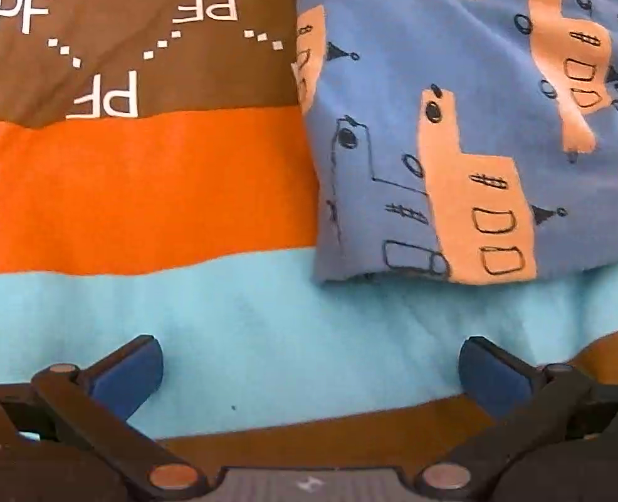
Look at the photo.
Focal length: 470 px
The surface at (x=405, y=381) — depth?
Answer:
14.4 cm
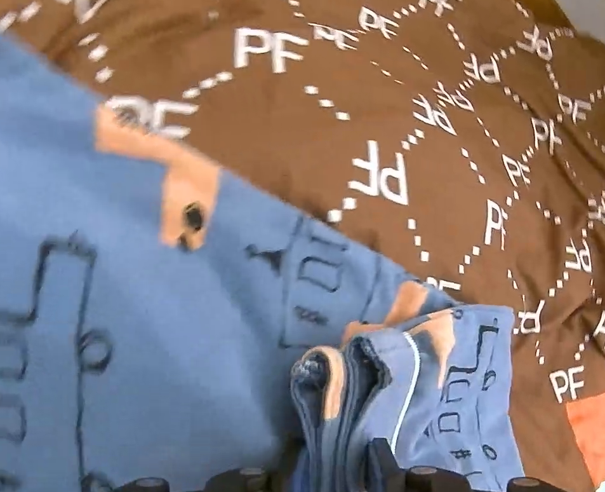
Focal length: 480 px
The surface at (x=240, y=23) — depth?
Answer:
20.3 cm
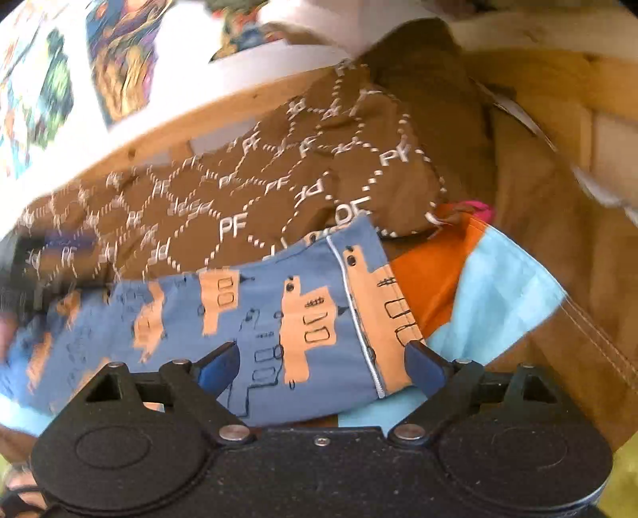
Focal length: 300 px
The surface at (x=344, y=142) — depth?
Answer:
29.4 cm
